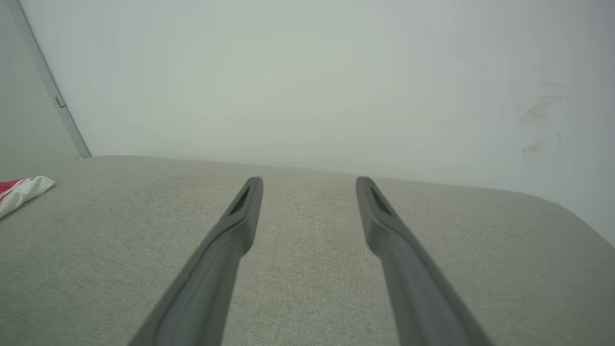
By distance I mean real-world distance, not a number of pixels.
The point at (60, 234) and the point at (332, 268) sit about 38.4 cm from each other.
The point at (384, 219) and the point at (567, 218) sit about 48.5 cm from each other.
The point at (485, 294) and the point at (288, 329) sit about 20.5 cm from each other.
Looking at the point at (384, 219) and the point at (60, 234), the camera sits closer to the point at (384, 219).
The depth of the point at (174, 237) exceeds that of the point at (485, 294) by 7.3 cm.
